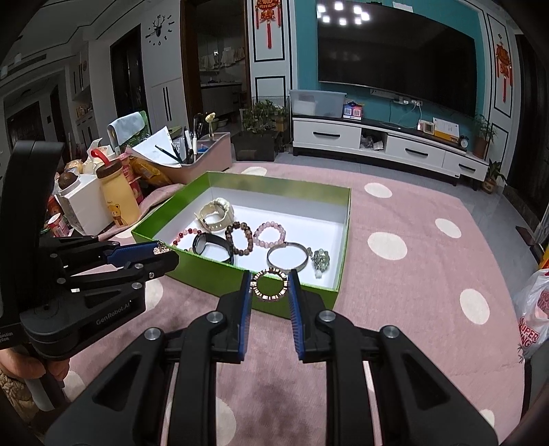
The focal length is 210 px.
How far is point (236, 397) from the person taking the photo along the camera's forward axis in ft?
0.503

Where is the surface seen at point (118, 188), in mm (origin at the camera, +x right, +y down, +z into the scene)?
(-316, -72, 349)

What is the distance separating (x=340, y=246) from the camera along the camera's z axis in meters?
0.321

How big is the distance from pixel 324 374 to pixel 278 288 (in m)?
0.107

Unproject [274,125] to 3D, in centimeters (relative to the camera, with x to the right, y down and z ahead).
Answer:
(3.1, -96.0, 192.2)

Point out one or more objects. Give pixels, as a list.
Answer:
- small beaded ring bracelet (269,284)

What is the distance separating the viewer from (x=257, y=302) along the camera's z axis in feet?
0.741

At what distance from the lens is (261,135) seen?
1769 mm

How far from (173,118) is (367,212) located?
2891mm

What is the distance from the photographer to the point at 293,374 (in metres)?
0.174

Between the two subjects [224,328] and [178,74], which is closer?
[224,328]

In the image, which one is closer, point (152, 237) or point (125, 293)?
point (125, 293)

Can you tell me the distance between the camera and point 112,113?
96.93 inches

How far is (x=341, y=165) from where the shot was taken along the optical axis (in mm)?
1735

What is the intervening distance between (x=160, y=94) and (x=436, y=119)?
3.347m

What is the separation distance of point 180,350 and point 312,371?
0.559 feet

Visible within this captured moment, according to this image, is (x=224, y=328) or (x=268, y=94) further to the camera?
(x=268, y=94)

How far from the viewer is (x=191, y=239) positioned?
0.347 meters
